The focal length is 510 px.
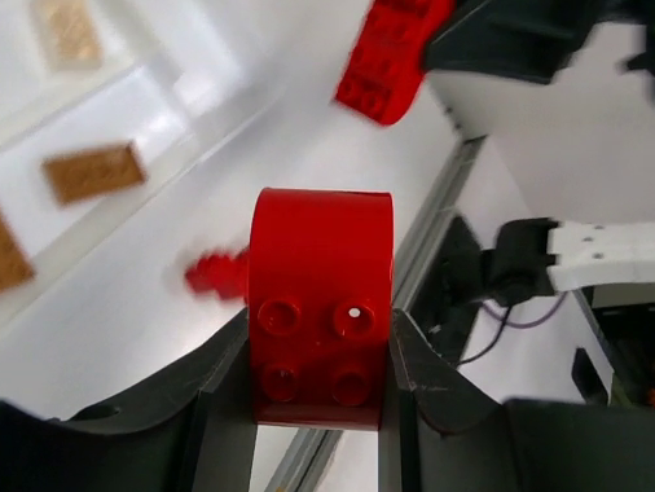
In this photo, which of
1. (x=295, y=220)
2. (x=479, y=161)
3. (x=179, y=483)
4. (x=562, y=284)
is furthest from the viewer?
(x=479, y=161)

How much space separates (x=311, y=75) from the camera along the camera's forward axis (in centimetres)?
55.3

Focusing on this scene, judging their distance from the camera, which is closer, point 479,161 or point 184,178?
point 184,178

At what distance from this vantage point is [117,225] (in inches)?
14.50

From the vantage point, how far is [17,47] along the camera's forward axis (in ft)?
1.126

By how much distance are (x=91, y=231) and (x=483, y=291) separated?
0.437m

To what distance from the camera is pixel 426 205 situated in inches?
26.32

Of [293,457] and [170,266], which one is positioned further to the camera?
[293,457]

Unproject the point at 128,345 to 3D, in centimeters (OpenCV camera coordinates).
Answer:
(-14.1, 7.1, 36.0)

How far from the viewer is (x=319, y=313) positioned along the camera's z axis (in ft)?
0.372

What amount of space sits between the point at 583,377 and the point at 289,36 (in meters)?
0.789

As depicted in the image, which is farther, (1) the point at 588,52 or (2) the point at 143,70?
(1) the point at 588,52

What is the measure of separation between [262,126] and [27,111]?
20.4 centimetres

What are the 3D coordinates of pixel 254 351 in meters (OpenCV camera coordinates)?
(-0.017, 0.024, 0.117)

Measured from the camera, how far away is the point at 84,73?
37.1cm

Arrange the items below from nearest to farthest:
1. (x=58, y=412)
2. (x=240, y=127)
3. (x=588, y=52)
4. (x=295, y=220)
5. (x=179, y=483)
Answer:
1. (x=179, y=483)
2. (x=295, y=220)
3. (x=58, y=412)
4. (x=240, y=127)
5. (x=588, y=52)

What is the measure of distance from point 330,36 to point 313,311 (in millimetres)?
540

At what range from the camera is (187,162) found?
0.420 metres

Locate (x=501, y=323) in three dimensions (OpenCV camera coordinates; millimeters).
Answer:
(250, 111, 724)

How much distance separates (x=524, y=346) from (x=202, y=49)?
62.4 centimetres

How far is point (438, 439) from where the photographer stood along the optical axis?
1.99 inches

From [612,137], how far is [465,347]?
1.241 feet

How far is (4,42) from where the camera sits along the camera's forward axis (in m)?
0.338
